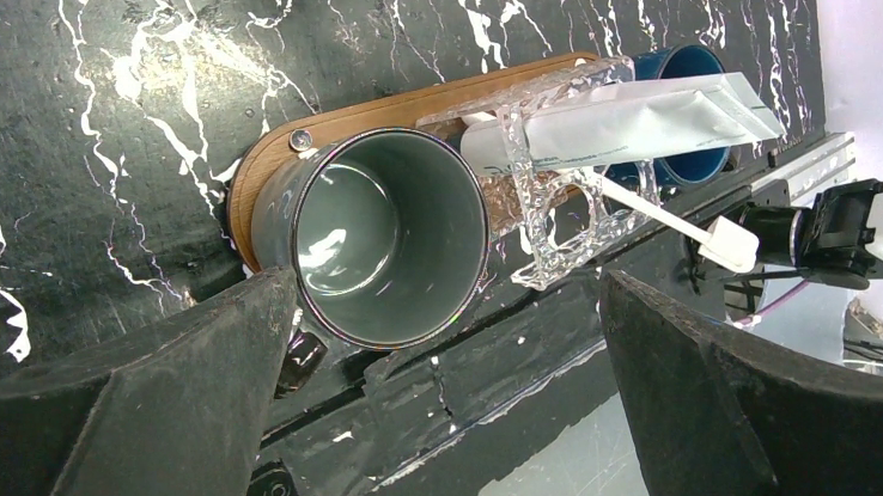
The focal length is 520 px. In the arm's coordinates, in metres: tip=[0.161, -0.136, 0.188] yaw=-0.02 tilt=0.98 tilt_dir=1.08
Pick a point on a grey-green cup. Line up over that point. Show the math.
Grey-green cup: pixel (369, 215)
Where the gripper would land: (292, 240)
Offset right in the picture ≈ 0.041 m
Offset up in the picture ≈ 0.013 m
Picture right, in the arm's axes = (cos(yaw), sin(yaw)) = (cos(-0.02), sin(-0.02)) = (1.000, -0.020)
Picture up, in the arm's axes = (-sin(yaw), cos(yaw)) = (0.020, 1.000)
Move = offset right × picture right + offset up × picture up = 0.041 × (1.000, -0.020) + 0.013 × (0.020, 1.000) = (0.041, 0.012) m
New position = tip + move = (0.161, -0.136) + (0.041, 0.012) = (0.202, -0.124) m
Distance to move = √(0.041² + 0.012²) = 0.043 m
Lined up to begin with (within 0.02 m)? 0.043 ≥ 0.02, so no
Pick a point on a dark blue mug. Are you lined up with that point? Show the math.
Dark blue mug: pixel (683, 60)
Where the gripper would land: (292, 240)
Offset right in the picture ≈ 0.229 m
Offset up in the picture ≈ 0.111 m
Picture right, in the arm's axes = (cos(yaw), sin(yaw)) = (cos(-0.02), sin(-0.02)) = (1.000, -0.020)
Picture up, in the arm's axes = (-sin(yaw), cos(yaw)) = (0.020, 1.000)
Move = offset right × picture right + offset up × picture up = 0.229 × (1.000, -0.020) + 0.111 × (0.020, 1.000) = (0.231, 0.106) m
New position = tip + move = (0.161, -0.136) + (0.231, 0.106) = (0.392, -0.030) m
Distance to move = √(0.231² + 0.106²) = 0.254 m
Lined up (within 0.02 m)? 0.254 ≥ 0.02, so no
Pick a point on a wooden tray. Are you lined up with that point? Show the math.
Wooden tray: pixel (397, 110)
Where the gripper would land: (292, 240)
Offset right in the picture ≈ 0.063 m
Offset up in the picture ≈ 0.073 m
Picture right, in the arm's axes = (cos(yaw), sin(yaw)) = (cos(-0.02), sin(-0.02)) = (1.000, -0.020)
Picture up, in the arm's axes = (-sin(yaw), cos(yaw)) = (0.020, 1.000)
Move = offset right × picture right + offset up × picture up = 0.063 × (1.000, -0.020) + 0.073 × (0.020, 1.000) = (0.064, 0.072) m
New position = tip + move = (0.161, -0.136) + (0.064, 0.072) = (0.225, -0.064) m
Distance to move = √(0.064² + 0.072²) = 0.096 m
Lined up (within 0.02 m)? 0.096 ≥ 0.02, so no
